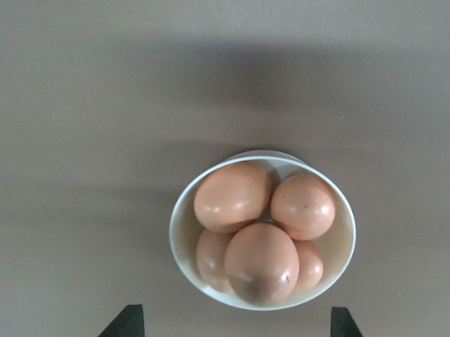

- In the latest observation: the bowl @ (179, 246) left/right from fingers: Left: 1.7 inches
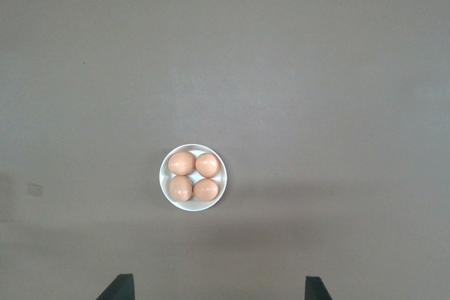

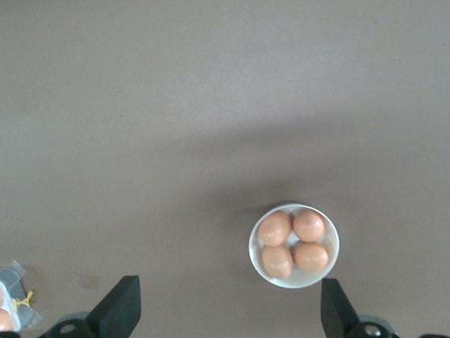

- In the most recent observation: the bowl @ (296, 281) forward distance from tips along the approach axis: 9.8 inches
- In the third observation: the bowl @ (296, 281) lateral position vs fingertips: Right: 2.8 inches
